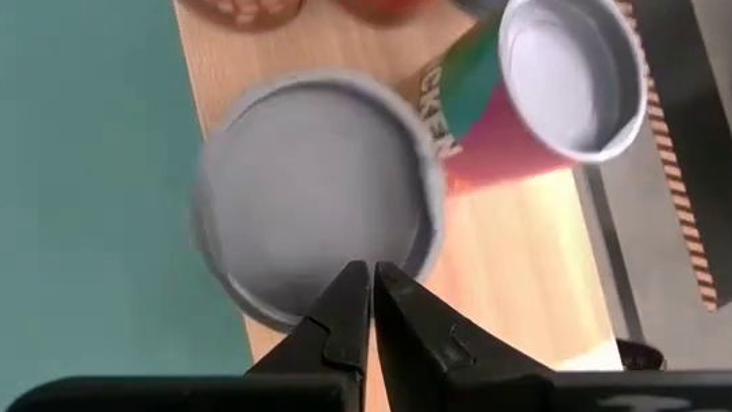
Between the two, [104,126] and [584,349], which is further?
[104,126]

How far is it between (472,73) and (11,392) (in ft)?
1.038

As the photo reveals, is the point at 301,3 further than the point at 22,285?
No

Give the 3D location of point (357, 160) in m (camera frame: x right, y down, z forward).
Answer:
(-0.003, -0.014, 0.137)

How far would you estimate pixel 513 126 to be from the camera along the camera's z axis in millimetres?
145

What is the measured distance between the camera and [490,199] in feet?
0.764

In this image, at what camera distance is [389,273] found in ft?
0.316

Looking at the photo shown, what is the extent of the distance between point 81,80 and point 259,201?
24.1 centimetres

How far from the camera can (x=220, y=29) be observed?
0.185 meters

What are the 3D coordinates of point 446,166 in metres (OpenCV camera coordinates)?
(0.032, -0.016, 0.182)

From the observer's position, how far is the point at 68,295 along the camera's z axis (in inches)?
10.68

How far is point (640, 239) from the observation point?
1.735 metres

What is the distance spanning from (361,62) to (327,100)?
8.7 centimetres

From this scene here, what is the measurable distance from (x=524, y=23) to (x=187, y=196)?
0.244 m

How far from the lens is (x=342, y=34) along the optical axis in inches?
8.26

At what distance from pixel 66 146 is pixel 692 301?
7.113 ft

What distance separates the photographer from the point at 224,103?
183mm

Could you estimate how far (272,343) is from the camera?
179 millimetres

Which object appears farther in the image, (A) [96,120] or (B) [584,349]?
(A) [96,120]

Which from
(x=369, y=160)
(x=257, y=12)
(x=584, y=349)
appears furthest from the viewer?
(x=584, y=349)

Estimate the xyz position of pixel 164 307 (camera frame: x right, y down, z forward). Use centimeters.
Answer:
(-14.0, 7.0, 29.4)

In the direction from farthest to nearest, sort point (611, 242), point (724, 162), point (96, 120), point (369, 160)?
point (724, 162) > point (611, 242) > point (96, 120) > point (369, 160)

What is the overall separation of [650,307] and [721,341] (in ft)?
1.358
